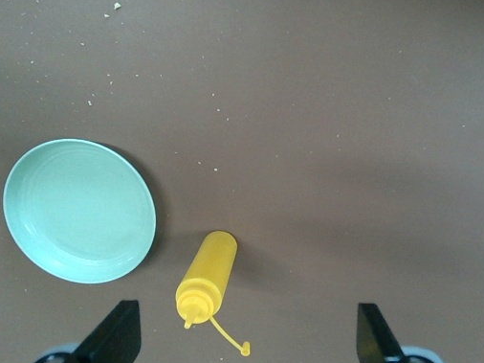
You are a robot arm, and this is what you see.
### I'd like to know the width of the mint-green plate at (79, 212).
approximately 19.8 cm

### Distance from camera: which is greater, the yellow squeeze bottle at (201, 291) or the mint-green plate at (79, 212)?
the mint-green plate

